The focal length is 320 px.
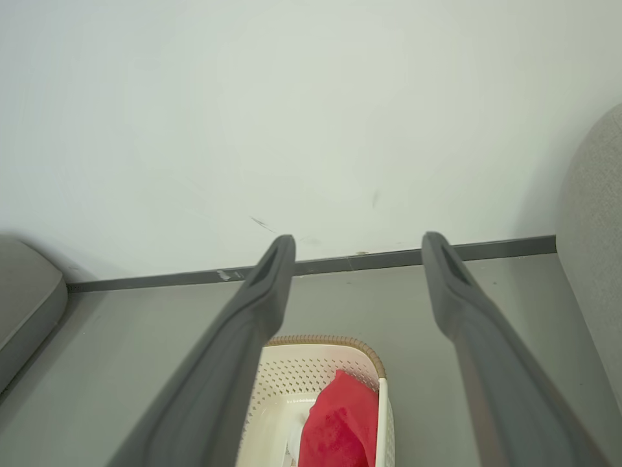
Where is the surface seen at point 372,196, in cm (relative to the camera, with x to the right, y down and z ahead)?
(11.2, -6.9, 57.0)

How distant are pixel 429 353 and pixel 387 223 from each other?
9.64 inches

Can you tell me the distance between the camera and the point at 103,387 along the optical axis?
30.43 inches

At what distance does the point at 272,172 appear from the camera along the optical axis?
1.939 feet

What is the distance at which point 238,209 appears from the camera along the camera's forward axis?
68.5cm

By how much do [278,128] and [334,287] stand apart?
371 millimetres

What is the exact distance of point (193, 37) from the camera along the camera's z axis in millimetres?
452

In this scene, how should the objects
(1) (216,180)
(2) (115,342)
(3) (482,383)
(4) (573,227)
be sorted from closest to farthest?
(3) (482,383), (4) (573,227), (1) (216,180), (2) (115,342)

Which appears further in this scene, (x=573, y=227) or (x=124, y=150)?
(x=124, y=150)

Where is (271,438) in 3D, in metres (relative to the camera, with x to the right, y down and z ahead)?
(-0.063, 0.337, 0.530)

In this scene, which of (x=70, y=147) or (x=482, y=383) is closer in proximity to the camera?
(x=482, y=383)

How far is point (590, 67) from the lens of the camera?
0.339m

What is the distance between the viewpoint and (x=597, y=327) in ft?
1.036

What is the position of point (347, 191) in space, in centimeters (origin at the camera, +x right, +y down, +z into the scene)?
(6.8, -7.7, 57.8)

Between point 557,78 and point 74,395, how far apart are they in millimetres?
1125

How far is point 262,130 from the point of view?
53.2 centimetres

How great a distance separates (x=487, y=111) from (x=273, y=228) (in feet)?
1.505

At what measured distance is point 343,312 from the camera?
66.4 centimetres

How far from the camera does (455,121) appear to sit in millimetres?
434

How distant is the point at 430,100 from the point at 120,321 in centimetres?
96.8

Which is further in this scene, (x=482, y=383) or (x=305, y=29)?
(x=305, y=29)

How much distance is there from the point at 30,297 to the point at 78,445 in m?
0.481

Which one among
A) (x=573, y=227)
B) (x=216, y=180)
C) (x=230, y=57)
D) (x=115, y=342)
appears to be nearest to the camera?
(x=573, y=227)
